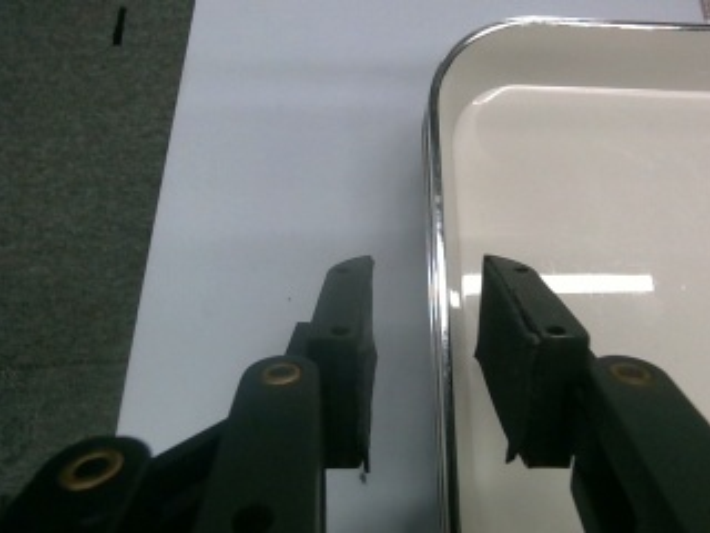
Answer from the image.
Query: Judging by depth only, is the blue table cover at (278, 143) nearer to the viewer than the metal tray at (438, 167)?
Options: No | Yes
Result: No
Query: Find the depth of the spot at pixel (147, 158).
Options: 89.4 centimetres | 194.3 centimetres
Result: 89.4 centimetres
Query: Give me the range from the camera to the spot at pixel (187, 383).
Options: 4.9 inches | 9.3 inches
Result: 4.9 inches
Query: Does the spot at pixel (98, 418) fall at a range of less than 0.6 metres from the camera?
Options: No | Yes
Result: No
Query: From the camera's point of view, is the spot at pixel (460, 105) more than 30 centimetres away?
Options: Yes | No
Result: No
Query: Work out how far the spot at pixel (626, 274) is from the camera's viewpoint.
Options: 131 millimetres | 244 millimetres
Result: 131 millimetres
